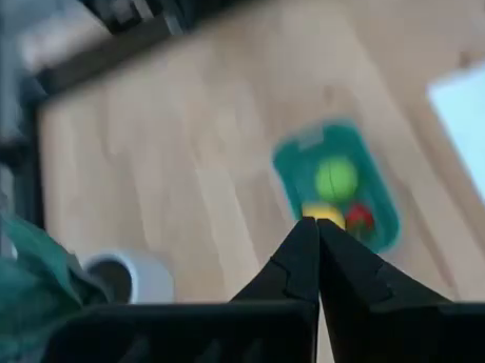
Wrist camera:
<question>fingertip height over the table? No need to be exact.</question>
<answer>The tool tip's height over the table is 11 inches.</answer>
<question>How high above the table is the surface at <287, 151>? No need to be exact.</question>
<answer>The surface at <287, 151> is 1 inch above the table.</answer>
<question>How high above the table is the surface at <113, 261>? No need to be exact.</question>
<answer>The surface at <113, 261> is 2 inches above the table.</answer>
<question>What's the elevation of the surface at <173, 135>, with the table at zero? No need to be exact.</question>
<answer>Relative to the table, the height of the surface at <173, 135> is 0 inches.</answer>
